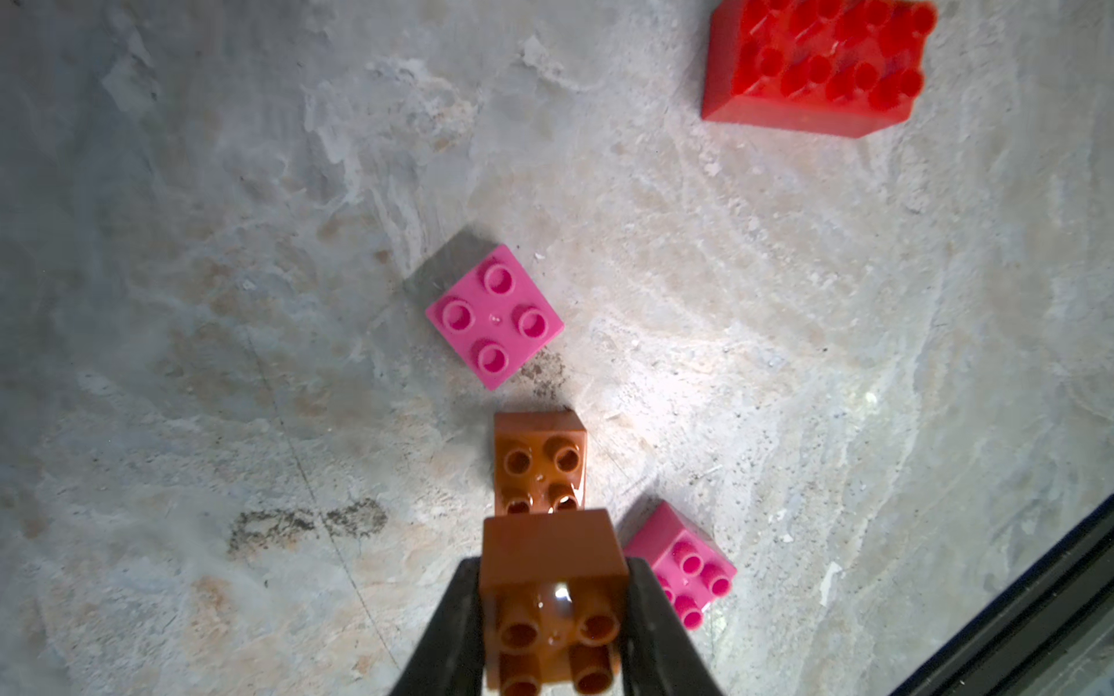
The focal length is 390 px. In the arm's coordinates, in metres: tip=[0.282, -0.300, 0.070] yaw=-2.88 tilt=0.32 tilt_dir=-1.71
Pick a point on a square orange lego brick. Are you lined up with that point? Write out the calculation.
Square orange lego brick: at (555, 596)
Where the gripper would land: (550, 574)
Error right in the picture ≈ -0.001 m
Error up in the picture ≈ 0.008 m (measured in the arm's xy plane; from this camera angle, the point appears below the landing spot)
Picture right, in the arm's axes = (cos(yaw), sin(yaw)) = (cos(-2.88), sin(-2.88)) = (-0.966, -0.259)
Picture up, in the arm's axes = (-sin(yaw), cos(yaw)) = (0.259, -0.966)
Move = error right × picture right + error up × picture up = -0.001 × (-0.966, -0.259) + 0.008 × (0.259, -0.966) = (0.003, -0.007) m
New position = tip + move = (0.282, -0.300) + (0.003, -0.007) = (0.285, -0.307) m
Distance to move = √(0.003² + (-0.007)²) = 0.008 m
Lined up (within 0.02 m)? 0.008 < 0.02, so yes
